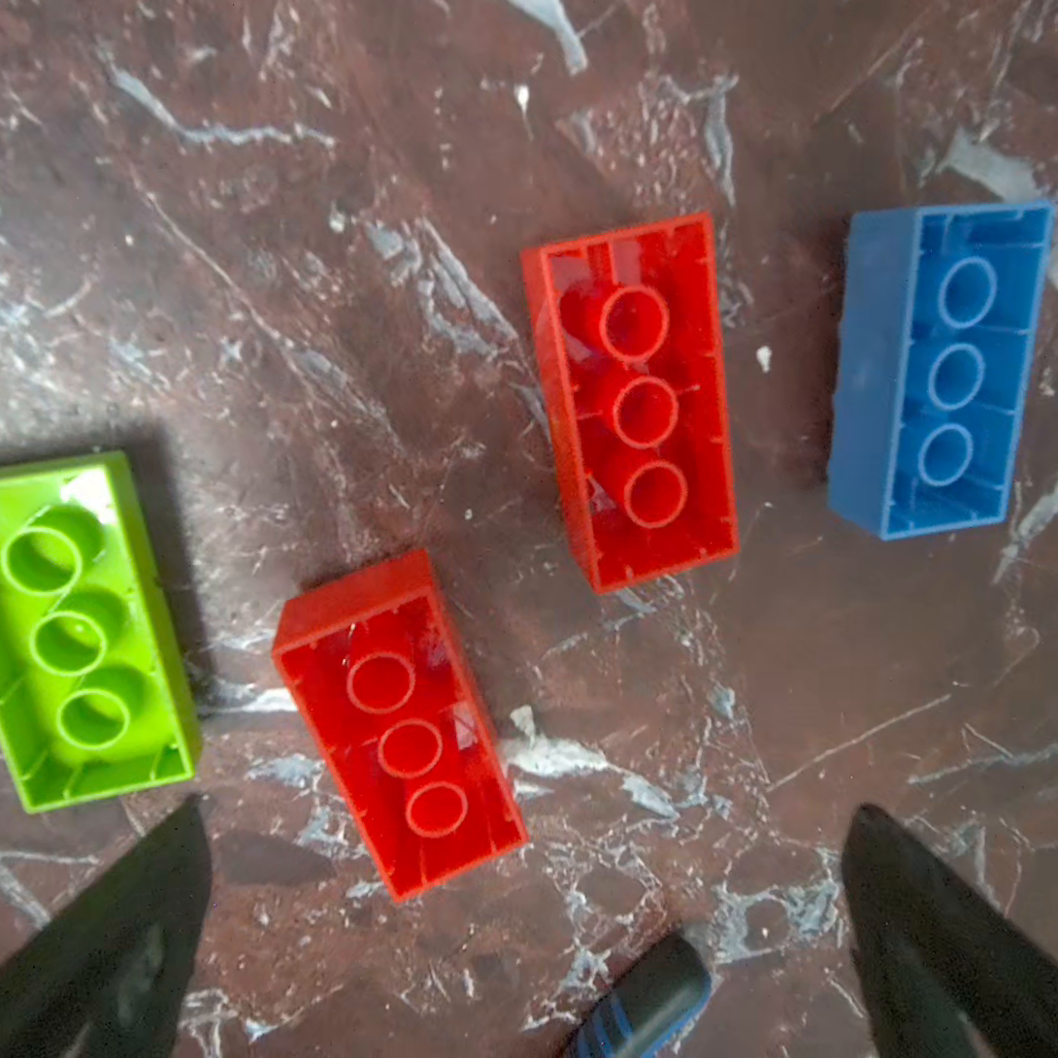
How about the red lego brick at (367,651), does it exceed 7 centimetres across?
no
How long would the red lego brick at (367,651) be if I held it up to a ruler? [centimetres] No need to be exact. Spell it out.
seven centimetres
In this picture, how far from the camera is the blue brick at (942,271)? [centimetres] No need to be exact. Spell it out.
thirteen centimetres
Tell me the distance between the camera and the red lego brick at (367,651). [centimetres] No need to be exact. Spell it out.
thirteen centimetres
